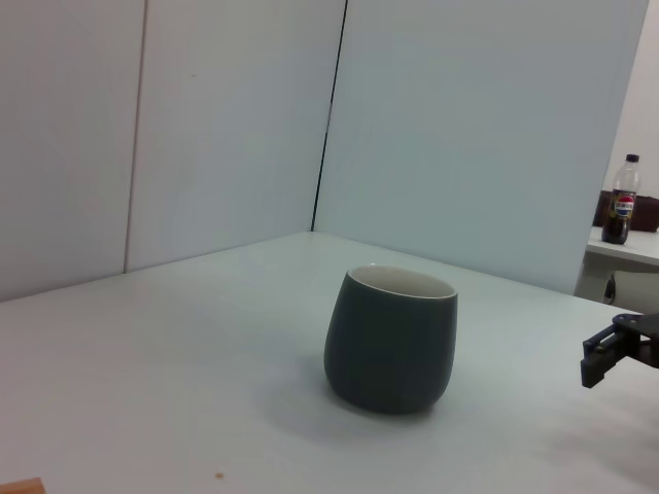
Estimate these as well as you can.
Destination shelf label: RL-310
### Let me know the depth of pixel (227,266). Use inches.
About 29.2in from the camera.

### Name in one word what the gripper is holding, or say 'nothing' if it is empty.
Nothing

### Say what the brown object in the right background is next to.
A bottle of dark soda

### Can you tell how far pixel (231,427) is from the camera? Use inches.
Close to 15.3in.

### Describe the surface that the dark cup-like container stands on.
A plain white tabletop

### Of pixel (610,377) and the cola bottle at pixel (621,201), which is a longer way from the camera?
The cola bottle at pixel (621,201) is the more distant one.

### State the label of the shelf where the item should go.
The item should go to the shelf labelled RL-310.

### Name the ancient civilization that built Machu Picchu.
Machu Picchu was built by the Inca civilization.

